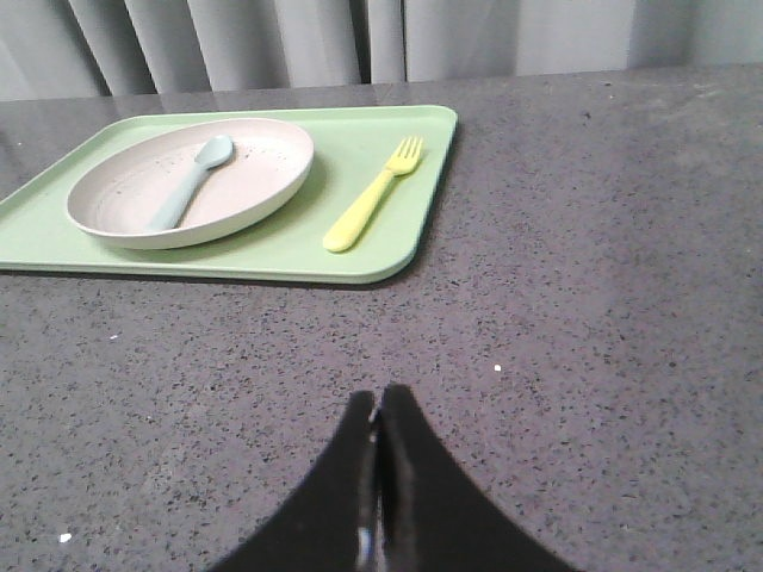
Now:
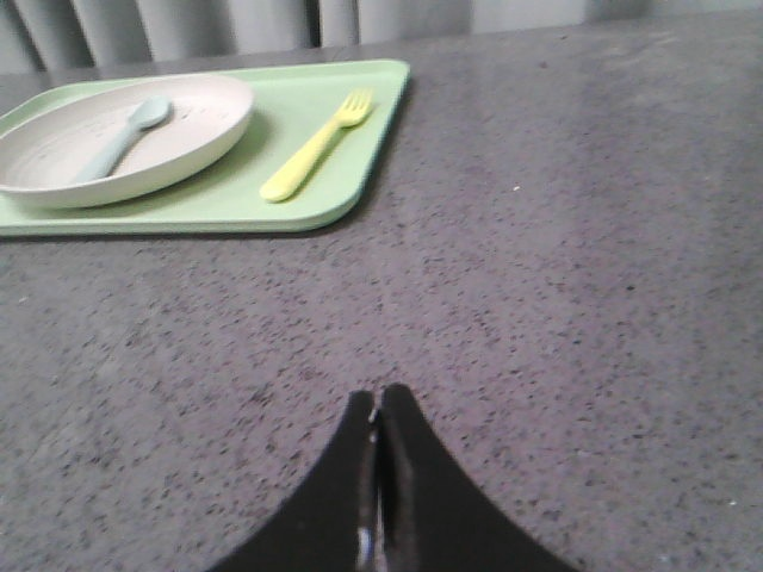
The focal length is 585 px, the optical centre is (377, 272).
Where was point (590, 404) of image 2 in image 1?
[635, 481]
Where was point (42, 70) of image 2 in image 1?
[107, 95]
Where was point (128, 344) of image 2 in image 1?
[212, 388]
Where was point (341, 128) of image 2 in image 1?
[395, 176]
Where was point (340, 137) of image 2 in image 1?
[394, 185]
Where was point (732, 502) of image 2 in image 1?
out of view
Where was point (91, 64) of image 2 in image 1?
[153, 91]
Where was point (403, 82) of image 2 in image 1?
[452, 129]
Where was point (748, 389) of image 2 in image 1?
out of view
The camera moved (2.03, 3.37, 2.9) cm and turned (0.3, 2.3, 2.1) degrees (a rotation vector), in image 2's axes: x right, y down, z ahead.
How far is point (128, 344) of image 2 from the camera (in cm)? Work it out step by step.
Same point in image 1: (212, 388)
Lens distortion: small
Corrected for the turn = (212, 388) rotated by (-0.3, -2.3, -2.1) degrees = (191, 399)
Shift in x = 191 − 128 = 63 px
Pixels from centre = 191 − 377 = -186 px
Depth = (focal length × move right − pixels from centre × move ahead) ÷ shift = (585 × 2.03 − (-186) × 2.9) ÷ 63 = (1187.55 − (-539.4)) ÷ 63 = 1726.95 ÷ 63 = 27.4 cm
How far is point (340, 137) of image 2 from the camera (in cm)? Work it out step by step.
Same point in image 1: (394, 185)
Lens distortion: small
Corrected for the turn = (394, 185) rotated by (-0.3, -2.3, -2.1) degrees = (367, 188)
Shift in y = 188 − 137 = 51 px
Pixels from centre = 188 − 272 = -84 px
Depth = (focal length × move down − pixels from centre × move ahead) ÷ shift = (585 × 3.37 − (-84) × 2.9) ÷ 51 = (1971.45 − (-243.6)) ÷ 51 = 2215.05 ÷ 51 = 43.4 cm
